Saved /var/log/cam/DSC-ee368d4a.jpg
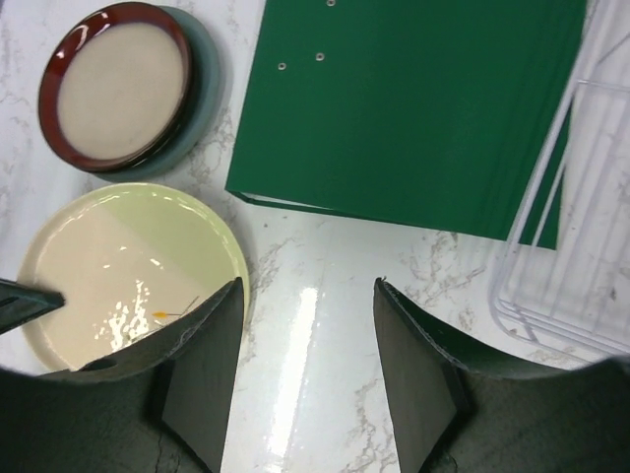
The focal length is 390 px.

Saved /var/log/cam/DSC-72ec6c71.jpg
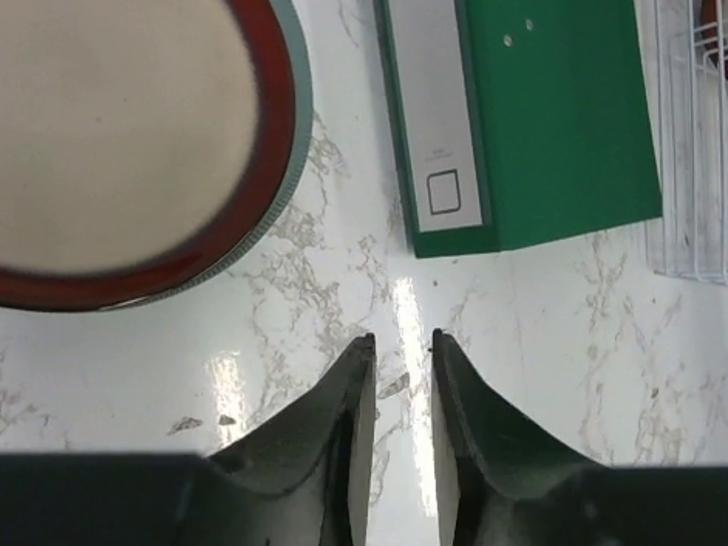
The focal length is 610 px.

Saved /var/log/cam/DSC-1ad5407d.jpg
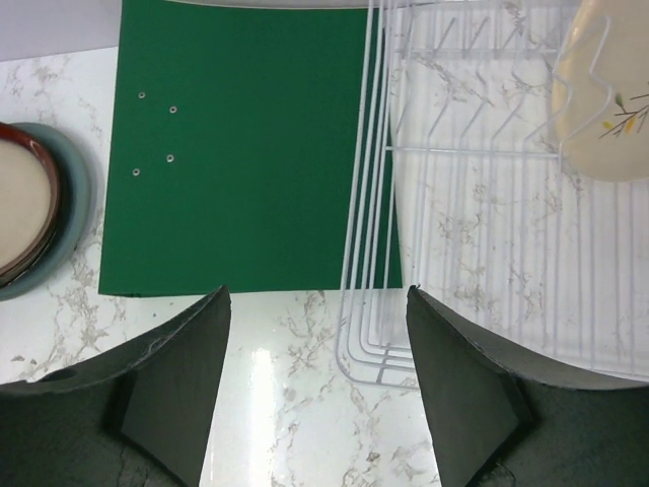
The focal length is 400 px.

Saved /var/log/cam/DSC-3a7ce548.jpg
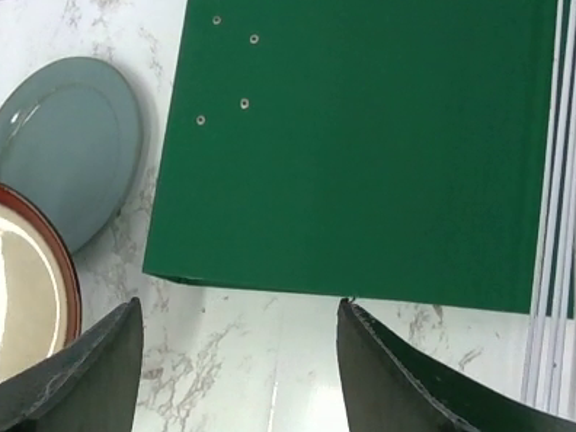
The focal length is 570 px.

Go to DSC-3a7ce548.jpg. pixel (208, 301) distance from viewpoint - 46.4cm
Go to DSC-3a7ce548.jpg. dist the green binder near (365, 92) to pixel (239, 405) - 25.1cm
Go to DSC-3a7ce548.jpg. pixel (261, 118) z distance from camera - 41.6cm
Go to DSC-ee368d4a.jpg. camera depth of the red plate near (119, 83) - 44.5cm
